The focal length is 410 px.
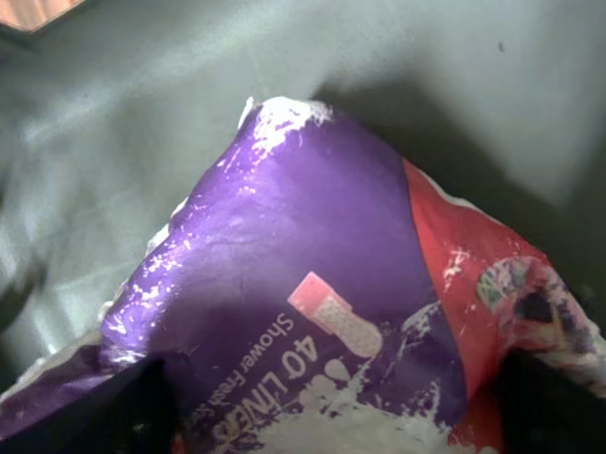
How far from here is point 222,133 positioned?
0.119 meters

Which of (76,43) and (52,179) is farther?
(52,179)

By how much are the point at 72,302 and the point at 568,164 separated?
0.515ft

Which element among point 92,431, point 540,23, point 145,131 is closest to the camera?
point 92,431

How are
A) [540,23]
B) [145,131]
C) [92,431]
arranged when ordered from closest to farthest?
[92,431] → [540,23] → [145,131]

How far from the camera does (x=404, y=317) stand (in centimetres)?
7.0

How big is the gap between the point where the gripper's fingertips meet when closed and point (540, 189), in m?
0.070

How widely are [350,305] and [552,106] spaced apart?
0.074 m

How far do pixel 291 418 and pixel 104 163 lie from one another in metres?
0.097

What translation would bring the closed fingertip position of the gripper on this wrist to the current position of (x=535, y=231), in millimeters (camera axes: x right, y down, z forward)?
(54, -33, 8)

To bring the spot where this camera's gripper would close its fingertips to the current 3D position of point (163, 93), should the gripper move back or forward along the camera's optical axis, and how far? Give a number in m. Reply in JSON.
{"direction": "forward", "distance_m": 0.025}

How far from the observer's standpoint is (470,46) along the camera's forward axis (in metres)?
0.098

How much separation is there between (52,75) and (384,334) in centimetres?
11.5

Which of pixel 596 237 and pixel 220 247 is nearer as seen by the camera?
pixel 220 247

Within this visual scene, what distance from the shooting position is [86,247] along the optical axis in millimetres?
138

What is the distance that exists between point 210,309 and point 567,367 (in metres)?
0.069

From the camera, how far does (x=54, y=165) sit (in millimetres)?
134

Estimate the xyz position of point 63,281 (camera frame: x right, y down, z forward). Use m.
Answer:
(-0.079, 0.018, 0.143)

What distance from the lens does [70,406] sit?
7.0 centimetres

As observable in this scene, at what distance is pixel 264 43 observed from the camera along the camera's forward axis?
11.0 centimetres

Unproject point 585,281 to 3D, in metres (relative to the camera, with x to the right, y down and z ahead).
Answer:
(0.075, 0.015, 0.102)

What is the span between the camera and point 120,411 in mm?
75

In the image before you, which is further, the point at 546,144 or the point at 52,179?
the point at 52,179

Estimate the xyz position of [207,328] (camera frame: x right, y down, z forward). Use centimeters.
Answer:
(-1.7, 1.8, 7.5)

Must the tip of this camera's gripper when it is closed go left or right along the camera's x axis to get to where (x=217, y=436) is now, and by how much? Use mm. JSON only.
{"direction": "left", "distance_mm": 23}

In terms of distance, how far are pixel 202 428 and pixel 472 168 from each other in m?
0.087

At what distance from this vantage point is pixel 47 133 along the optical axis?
0.130 metres
